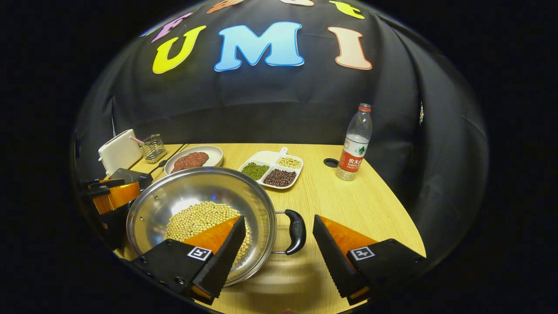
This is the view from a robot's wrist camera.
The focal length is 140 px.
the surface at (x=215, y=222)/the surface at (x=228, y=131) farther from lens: surface at (x=228, y=131)
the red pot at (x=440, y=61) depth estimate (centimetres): no red pot in this image
